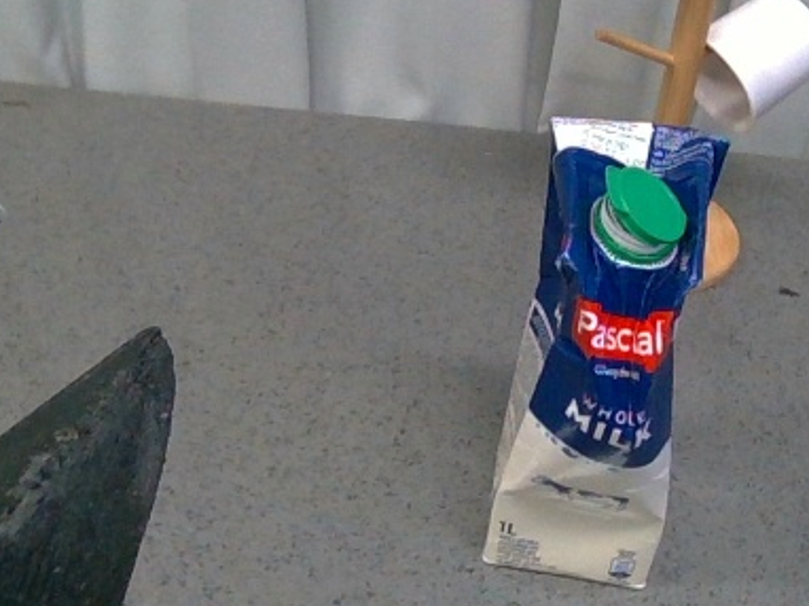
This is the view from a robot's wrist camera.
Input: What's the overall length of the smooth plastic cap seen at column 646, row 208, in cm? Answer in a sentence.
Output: The estimate for the length of the smooth plastic cap seen at column 646, row 208 is 3.4 cm.
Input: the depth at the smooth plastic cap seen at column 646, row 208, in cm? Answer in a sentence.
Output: In this image, the depth of the smooth plastic cap seen at column 646, row 208 is roughly 28.4 cm.
